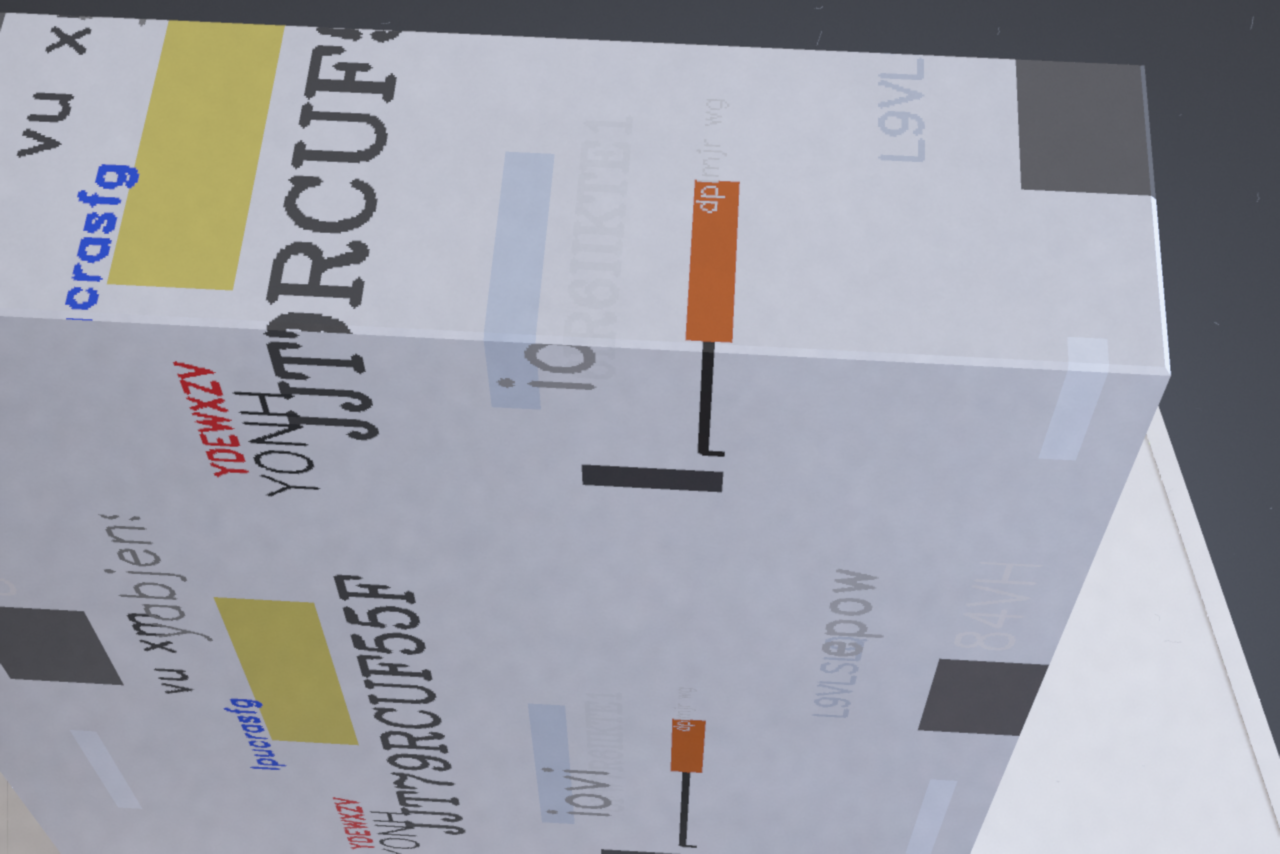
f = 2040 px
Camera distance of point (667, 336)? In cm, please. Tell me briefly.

Roughly 26.7 cm.

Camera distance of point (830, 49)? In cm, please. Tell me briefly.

Roughly 115.2 cm.

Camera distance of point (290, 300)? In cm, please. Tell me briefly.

Roughly 27.0 cm.

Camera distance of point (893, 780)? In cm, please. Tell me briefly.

Roughly 39.3 cm.

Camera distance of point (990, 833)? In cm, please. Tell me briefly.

Roughly 53.7 cm.

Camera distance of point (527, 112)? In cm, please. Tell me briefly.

Roughly 28.6 cm.

